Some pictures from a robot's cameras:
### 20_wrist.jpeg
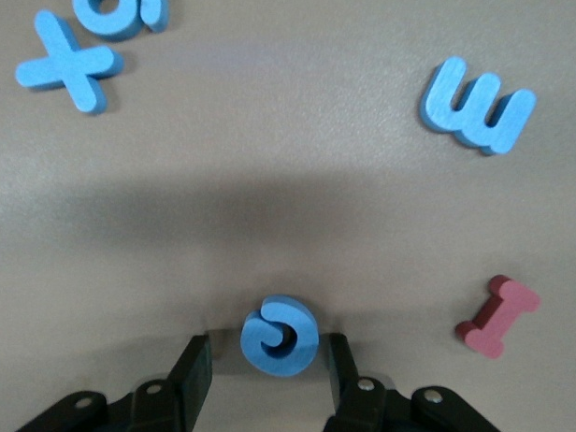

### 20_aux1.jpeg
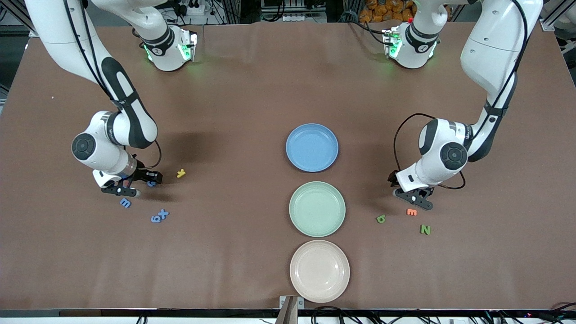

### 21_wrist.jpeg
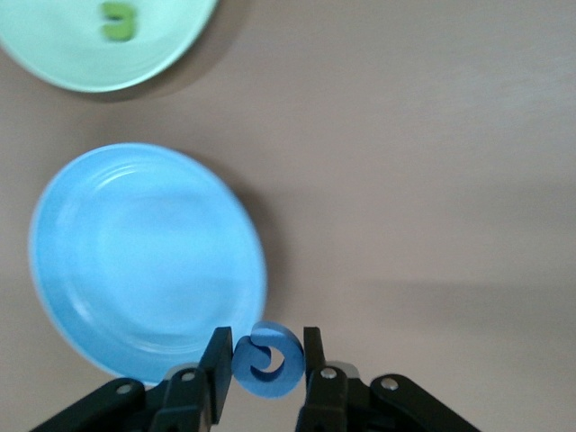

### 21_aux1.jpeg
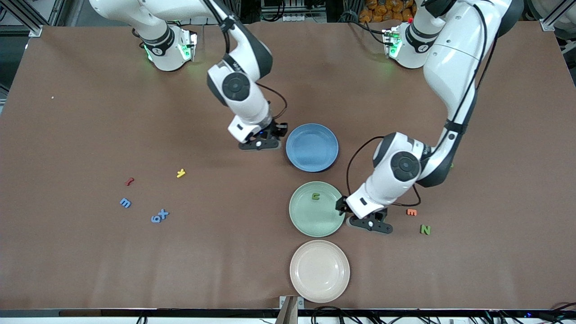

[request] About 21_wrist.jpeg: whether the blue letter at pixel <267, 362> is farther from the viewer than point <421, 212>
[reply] no
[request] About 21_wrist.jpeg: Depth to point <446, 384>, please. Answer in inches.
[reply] 10.9 inches
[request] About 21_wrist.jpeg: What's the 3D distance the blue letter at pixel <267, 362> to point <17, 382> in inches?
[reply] 14.2 inches
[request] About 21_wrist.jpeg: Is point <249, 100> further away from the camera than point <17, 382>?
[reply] no
